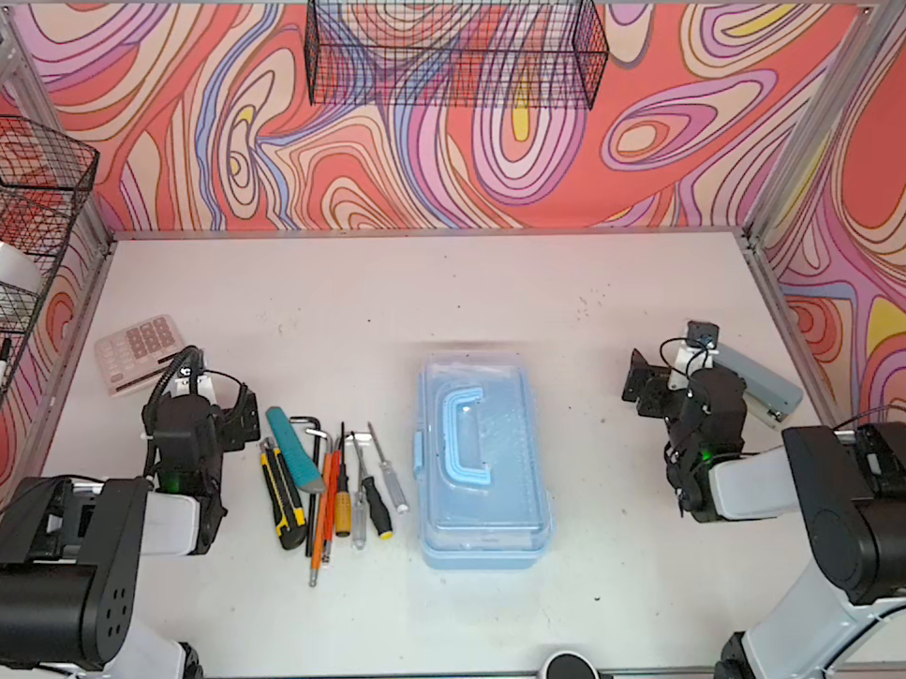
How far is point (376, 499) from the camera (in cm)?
90.4
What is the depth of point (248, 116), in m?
1.101
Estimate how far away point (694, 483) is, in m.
0.752
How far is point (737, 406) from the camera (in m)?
0.738
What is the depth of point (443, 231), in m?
1.273
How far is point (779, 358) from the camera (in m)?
1.077
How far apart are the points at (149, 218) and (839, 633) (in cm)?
114.7
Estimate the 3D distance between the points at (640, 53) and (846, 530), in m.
0.762
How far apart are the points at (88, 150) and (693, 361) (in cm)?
79.4
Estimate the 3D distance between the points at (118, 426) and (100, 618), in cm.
57.7
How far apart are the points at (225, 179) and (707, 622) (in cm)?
97.2
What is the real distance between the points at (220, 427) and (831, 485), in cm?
64.6
